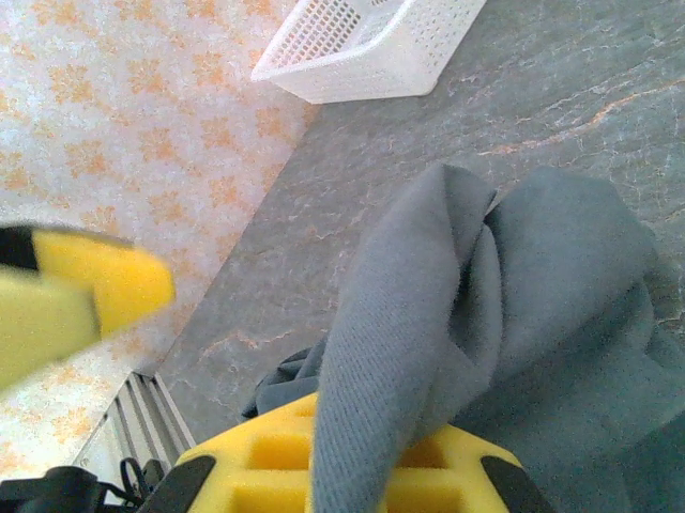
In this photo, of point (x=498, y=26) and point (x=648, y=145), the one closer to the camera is point (x=648, y=145).
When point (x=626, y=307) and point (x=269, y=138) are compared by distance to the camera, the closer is point (x=626, y=307).
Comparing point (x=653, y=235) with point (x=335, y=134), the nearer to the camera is point (x=653, y=235).
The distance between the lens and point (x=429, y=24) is 424 mm.
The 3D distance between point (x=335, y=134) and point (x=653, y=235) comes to 429 mm.
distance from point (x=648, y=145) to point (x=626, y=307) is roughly 139 mm
